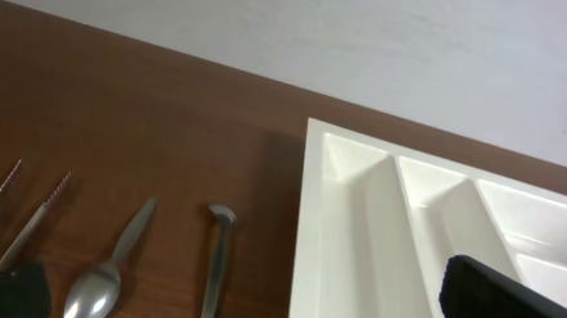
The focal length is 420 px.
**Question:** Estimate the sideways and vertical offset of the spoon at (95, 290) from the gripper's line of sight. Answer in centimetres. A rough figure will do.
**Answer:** left: 9 cm / down: 13 cm

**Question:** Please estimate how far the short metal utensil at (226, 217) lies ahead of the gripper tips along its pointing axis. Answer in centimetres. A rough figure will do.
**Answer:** 21 cm

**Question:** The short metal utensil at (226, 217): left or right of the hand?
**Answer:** left

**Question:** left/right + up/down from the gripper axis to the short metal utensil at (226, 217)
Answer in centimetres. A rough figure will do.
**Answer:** left: 2 cm / down: 15 cm

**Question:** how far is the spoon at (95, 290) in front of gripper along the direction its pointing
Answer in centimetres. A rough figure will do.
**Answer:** 12 cm

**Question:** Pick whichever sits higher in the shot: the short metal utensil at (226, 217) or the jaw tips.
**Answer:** the short metal utensil at (226, 217)

